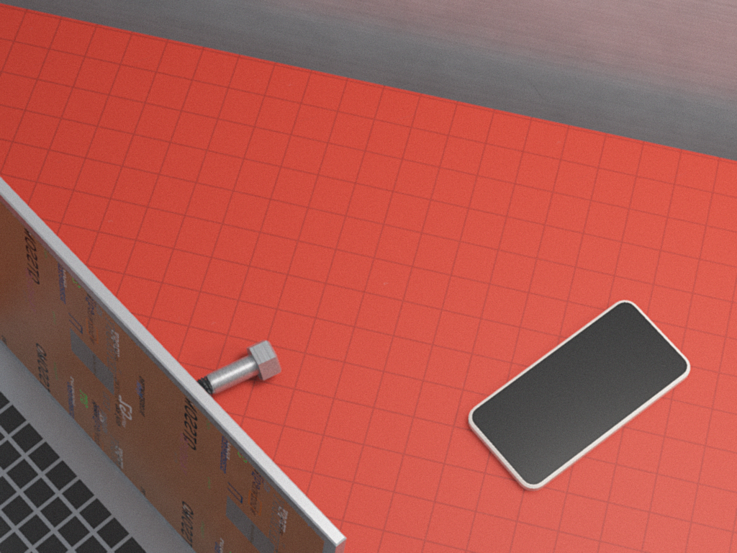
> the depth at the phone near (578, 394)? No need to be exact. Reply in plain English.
The phone near (578, 394) has a depth from the camera of 1.4 m.
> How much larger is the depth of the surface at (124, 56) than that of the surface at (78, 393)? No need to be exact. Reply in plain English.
The surface at (124, 56) is more remote from the camera than the surface at (78, 393) by 0.2 m.
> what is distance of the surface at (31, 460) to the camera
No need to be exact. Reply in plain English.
From the viewpoint of this photo, the surface at (31, 460) is 1.3 m away.
